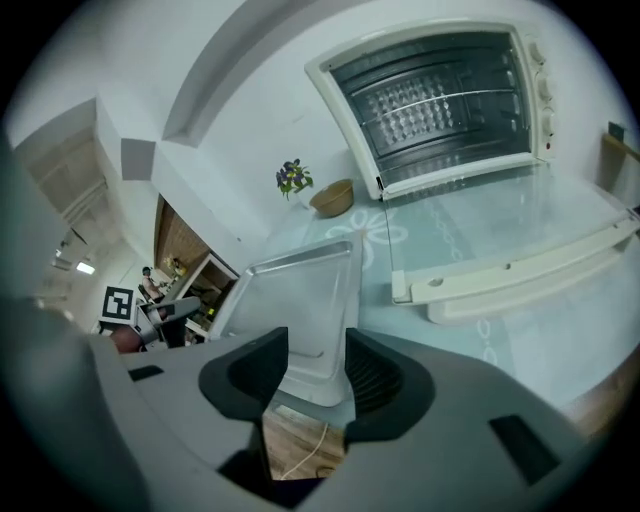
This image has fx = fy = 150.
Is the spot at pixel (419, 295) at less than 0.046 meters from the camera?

no

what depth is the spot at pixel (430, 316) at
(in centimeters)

10.0 centimeters

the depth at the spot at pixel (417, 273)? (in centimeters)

10.2 centimeters

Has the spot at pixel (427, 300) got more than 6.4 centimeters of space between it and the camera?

yes

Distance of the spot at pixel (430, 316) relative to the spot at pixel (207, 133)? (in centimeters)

106.0 centimeters

